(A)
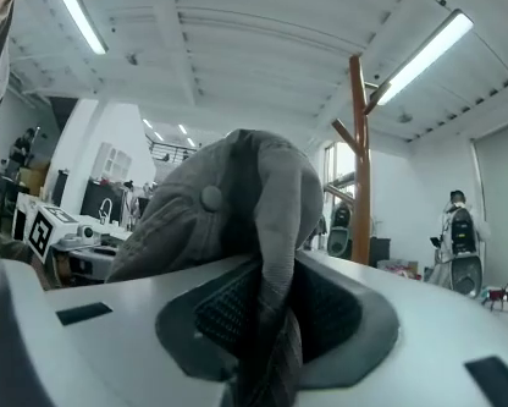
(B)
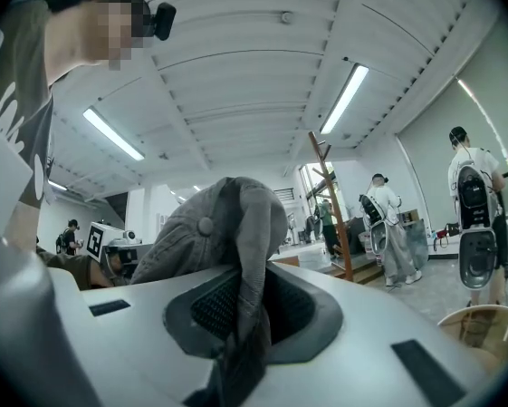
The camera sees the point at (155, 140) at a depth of 6 ft.
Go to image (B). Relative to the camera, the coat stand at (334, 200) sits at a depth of 2 ft.
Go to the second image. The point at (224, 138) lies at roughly 7 ft from the camera.
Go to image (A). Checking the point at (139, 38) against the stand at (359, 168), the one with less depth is the stand at (359, 168).
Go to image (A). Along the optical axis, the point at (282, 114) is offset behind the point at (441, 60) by 5 ft.
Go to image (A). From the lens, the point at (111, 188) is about 9 ft away.
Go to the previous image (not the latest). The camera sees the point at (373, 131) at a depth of 8 ft.
